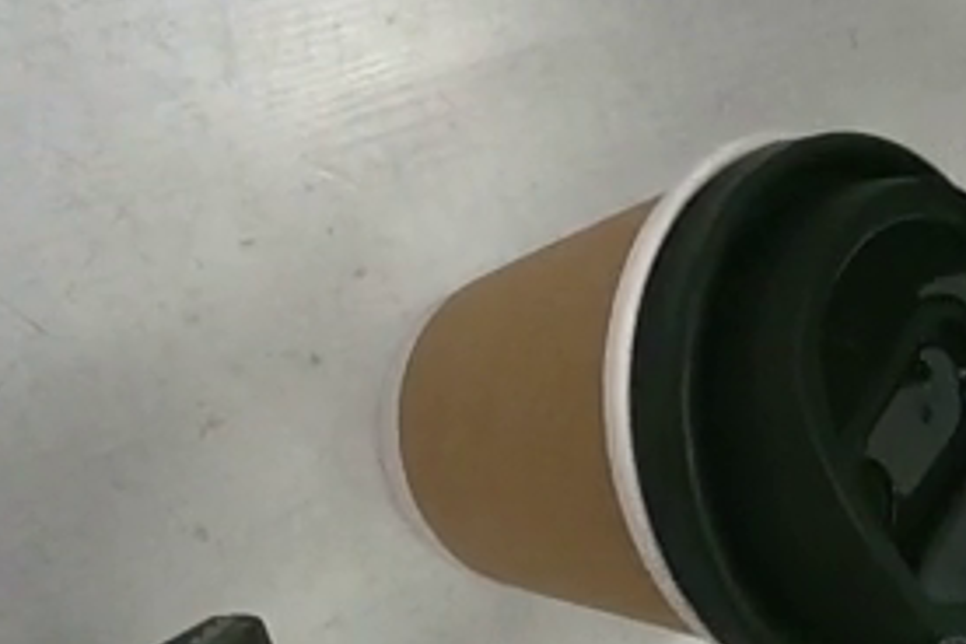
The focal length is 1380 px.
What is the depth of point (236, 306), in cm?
25.3
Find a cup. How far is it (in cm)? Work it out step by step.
Location: (722, 418)
Edge pixels: (660, 625), (839, 135)
Apparent span = √((839 − 660)² + (625 − 135)²) = 522 px
Physical span ≈ 7.8 cm
Depth = focal length × physical span ÷ apparent span = 1380 × 7.8 ÷ 522 = 20.6 cm
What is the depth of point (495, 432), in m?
0.228
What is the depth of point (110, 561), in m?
0.238
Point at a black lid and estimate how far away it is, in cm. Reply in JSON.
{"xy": [855, 484], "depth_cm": 19.0}
